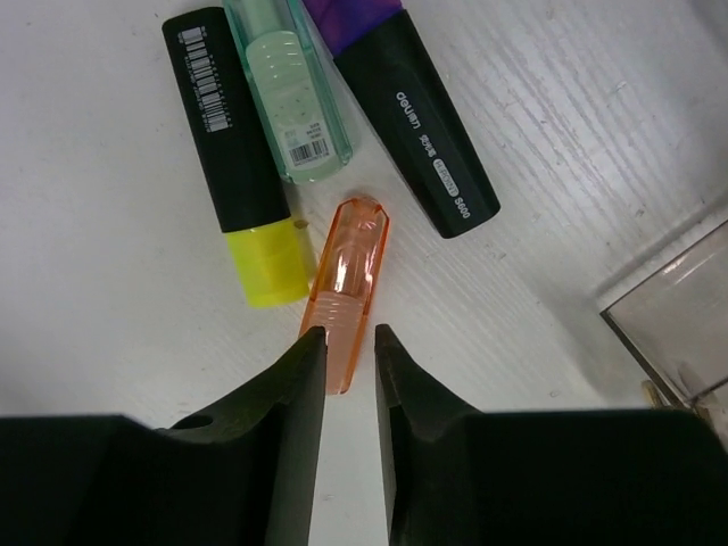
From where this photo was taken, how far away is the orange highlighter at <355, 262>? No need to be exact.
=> Around 0.17 metres.
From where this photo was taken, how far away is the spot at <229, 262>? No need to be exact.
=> Around 0.19 metres.
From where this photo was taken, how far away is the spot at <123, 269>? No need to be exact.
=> Around 0.20 metres.
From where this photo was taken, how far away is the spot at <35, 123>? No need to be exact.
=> Around 0.18 metres.
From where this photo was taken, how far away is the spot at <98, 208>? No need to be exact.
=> Around 0.19 metres.
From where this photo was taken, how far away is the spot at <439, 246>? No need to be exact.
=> Around 0.18 metres.
